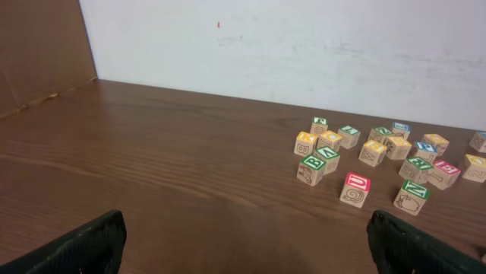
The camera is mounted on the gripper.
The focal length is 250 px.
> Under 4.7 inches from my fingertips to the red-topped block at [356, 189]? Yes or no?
No.
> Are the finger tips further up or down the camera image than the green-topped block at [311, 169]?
Down.
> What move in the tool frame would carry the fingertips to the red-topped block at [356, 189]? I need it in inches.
5.8 right / 5.1 down / 7.4 forward
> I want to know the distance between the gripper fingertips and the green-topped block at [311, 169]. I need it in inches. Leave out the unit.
10.8
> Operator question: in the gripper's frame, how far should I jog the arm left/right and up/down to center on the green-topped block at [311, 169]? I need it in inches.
3.8 right / 4.9 down
